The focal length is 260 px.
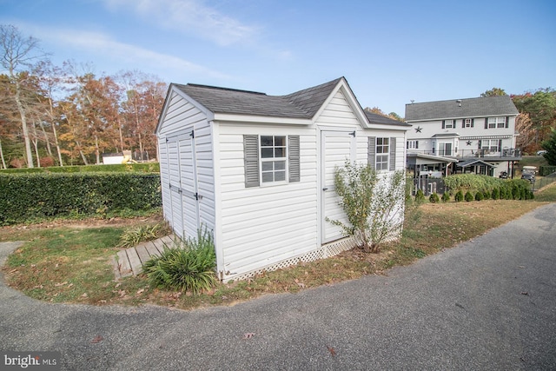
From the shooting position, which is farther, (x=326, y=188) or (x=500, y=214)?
(x=500, y=214)

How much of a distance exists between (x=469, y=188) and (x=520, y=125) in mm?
33010

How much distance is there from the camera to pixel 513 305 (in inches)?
166

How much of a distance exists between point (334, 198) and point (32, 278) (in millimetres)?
6447

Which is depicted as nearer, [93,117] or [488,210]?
[488,210]

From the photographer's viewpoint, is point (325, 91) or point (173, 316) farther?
point (325, 91)

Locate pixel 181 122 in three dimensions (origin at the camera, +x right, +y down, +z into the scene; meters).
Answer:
(-2.28, -1.47, 6.01)

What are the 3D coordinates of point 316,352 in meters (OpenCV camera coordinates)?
(0.47, 2.01, 3.08)

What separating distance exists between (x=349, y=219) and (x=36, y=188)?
34.3 feet

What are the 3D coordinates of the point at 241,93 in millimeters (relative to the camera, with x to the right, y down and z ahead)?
(-956, -2384, 6605)

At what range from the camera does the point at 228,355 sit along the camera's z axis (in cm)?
301

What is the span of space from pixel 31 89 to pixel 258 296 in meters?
34.6

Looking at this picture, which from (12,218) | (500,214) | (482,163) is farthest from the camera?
(482,163)

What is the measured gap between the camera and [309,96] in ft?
20.8

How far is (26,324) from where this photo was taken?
141 inches

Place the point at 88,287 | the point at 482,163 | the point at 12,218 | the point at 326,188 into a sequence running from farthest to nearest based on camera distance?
the point at 482,163
the point at 12,218
the point at 326,188
the point at 88,287

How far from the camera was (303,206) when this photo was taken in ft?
18.8

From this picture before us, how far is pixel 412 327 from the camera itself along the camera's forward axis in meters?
3.60

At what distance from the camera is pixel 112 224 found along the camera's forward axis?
29.1 ft

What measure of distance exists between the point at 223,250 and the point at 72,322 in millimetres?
2328

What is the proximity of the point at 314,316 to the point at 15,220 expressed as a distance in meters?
10.7

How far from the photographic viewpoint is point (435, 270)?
18.5ft

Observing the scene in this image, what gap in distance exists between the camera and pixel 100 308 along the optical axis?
3975 millimetres
